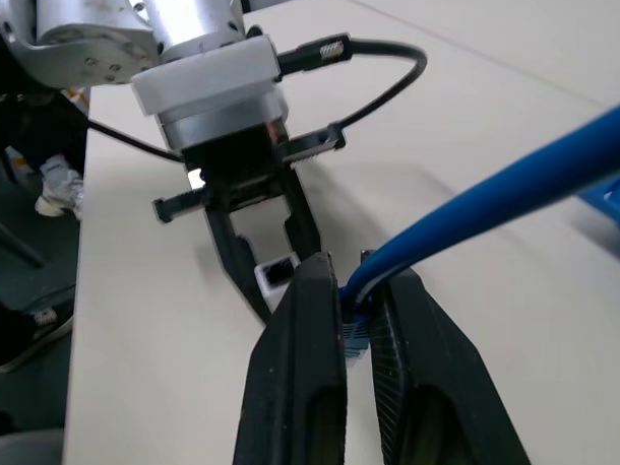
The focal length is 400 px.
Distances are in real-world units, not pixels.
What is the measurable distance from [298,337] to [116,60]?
202 millimetres

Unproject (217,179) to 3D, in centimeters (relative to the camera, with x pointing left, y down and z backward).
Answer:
(4.1, -2.3, -17.4)

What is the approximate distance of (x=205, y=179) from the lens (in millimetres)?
175

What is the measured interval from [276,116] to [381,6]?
44.8cm

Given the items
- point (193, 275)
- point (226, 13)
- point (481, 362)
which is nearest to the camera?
point (481, 362)

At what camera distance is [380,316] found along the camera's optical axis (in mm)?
74

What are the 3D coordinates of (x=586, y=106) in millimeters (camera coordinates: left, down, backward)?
(-205, -94, -295)

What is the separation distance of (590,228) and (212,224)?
199 mm

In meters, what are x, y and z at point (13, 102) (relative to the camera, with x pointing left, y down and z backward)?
(0.171, -0.075, -0.226)

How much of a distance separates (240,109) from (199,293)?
12.1 centimetres

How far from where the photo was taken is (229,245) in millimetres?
179

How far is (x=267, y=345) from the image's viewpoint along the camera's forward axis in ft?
0.219

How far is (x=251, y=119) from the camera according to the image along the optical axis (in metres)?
0.152

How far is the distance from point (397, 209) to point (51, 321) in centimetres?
115.9

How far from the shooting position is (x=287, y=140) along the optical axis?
6.94 inches

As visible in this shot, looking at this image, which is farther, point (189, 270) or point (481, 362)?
point (189, 270)

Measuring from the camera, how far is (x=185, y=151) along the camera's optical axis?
166 millimetres

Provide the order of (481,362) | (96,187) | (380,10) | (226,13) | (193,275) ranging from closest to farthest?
(481,362) → (226,13) → (193,275) → (96,187) → (380,10)

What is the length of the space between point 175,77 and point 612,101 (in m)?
0.316

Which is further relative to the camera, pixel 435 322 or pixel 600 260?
pixel 600 260

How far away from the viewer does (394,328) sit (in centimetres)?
6.8

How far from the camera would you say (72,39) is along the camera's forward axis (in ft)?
0.622

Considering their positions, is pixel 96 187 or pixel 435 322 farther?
pixel 96 187
